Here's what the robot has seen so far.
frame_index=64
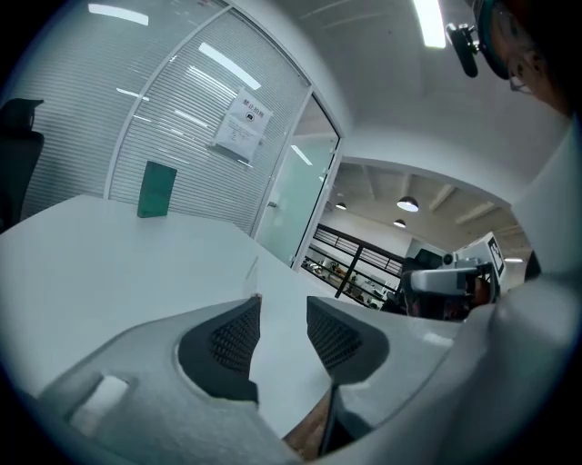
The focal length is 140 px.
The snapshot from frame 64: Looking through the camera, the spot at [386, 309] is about 100 centimetres away.
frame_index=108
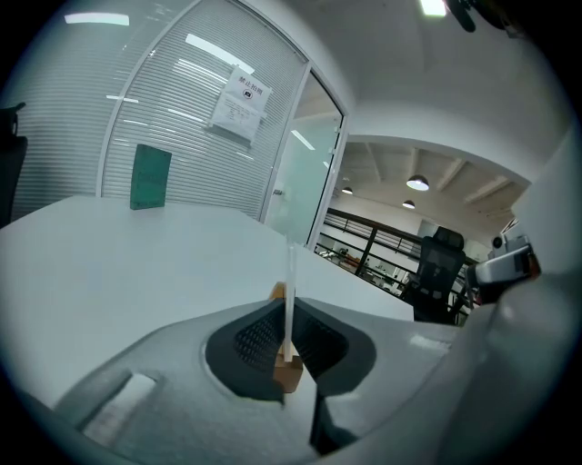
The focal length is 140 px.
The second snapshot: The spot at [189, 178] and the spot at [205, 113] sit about 41 centimetres from each other.
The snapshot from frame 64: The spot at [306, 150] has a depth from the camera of 209 centimetres.
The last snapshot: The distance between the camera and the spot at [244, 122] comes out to 76 centimetres.
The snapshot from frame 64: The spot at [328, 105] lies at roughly 134 centimetres from the camera.
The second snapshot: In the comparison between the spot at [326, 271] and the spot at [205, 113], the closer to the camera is the spot at [326, 271].
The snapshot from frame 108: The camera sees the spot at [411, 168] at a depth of 348 centimetres.
